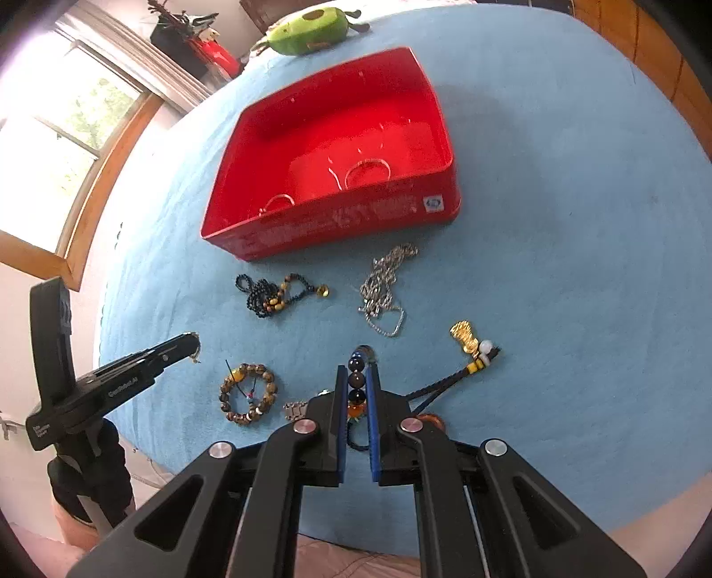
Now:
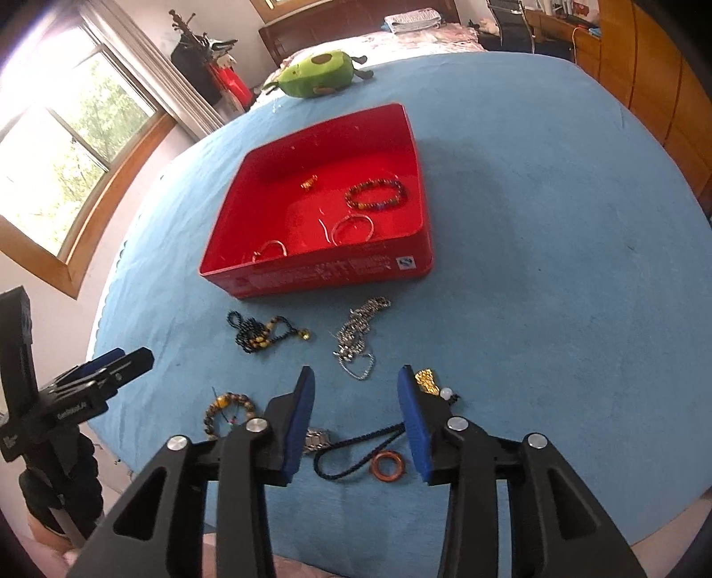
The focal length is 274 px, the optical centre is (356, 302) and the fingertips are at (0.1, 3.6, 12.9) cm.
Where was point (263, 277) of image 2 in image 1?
[273, 232]
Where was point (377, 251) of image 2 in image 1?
[402, 191]
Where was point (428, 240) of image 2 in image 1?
[456, 179]
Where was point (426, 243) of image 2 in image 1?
[454, 182]
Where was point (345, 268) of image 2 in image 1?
[365, 213]
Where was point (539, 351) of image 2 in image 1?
[576, 298]
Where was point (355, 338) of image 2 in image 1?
[381, 291]
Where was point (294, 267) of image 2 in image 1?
[307, 217]
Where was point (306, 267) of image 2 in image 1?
[321, 216]
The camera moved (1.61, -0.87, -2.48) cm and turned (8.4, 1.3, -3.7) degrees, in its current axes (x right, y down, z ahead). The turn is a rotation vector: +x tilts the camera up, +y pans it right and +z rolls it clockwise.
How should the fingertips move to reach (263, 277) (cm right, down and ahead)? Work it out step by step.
Match in image 1: (273, 232)
Lens distortion: small
Without the rotation = (273, 232) rotated by (-8.4, -1.3, 3.7) degrees = (272, 268)
Parallax in x = 272 - 263 = 9 px, too small to triangulate
Estimated depth ≈ 26.8 cm
Right of the camera ≈ -9.5 cm
Down from the camera ≈ -2.6 cm
From the fingertips = (right, down, depth) - fingertips = (-9.5, -2.6, 26.8) - (0.1, 3.6, 12.9) = (-9.6, -6.2, 13.9) cm
Between the fingers? no
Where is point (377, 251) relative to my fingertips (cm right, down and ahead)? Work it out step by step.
Match in image 1: (402, 191)
Lens distortion: too large to triangulate
Estimated depth ≈ 21.9 cm
Right of the camera = (x - centre x) * depth / focal length = (377 - 356) * 21.9 / 274 = 1.7 cm
Down from the camera = (y - centre y) * depth / focal length = (251 - 302) * 21.9 / 274 = -4.1 cm
From the fingertips = (right, down, depth) - fingertips = (1.7, -4.1, 21.9) - (0.1, 3.6, 12.9) = (1.6, -7.7, 9.0) cm
Between the fingers? no
